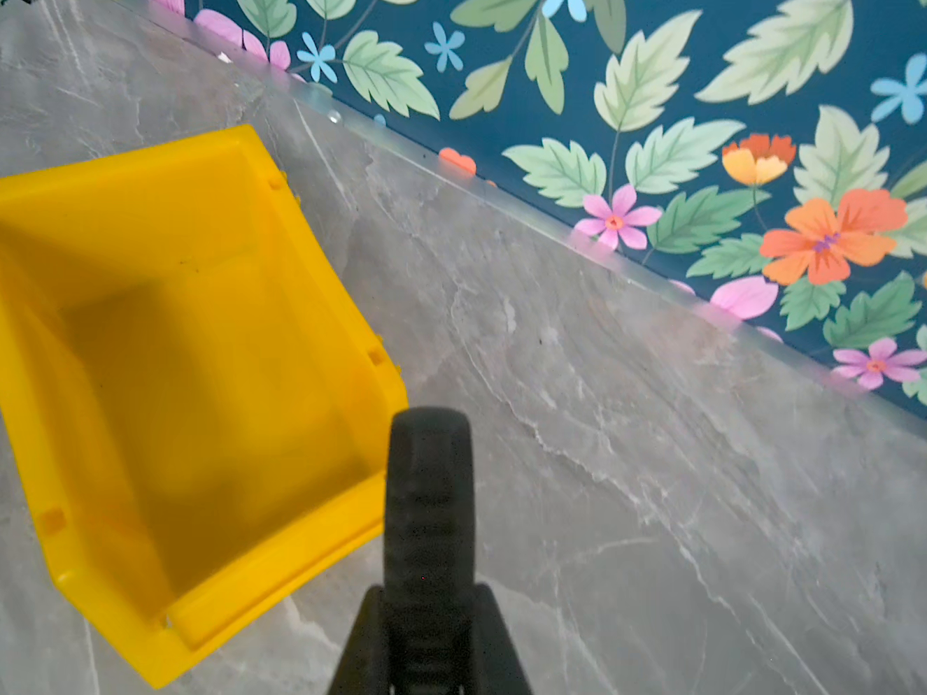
How long is it, the yellow bin at pixel (93, 170)? (in centimetres)
18.2 centimeters
How far away does the yellow bin at pixel (93, 170) sit from the point where this was shot? (in centimetres)
18.9 centimeters
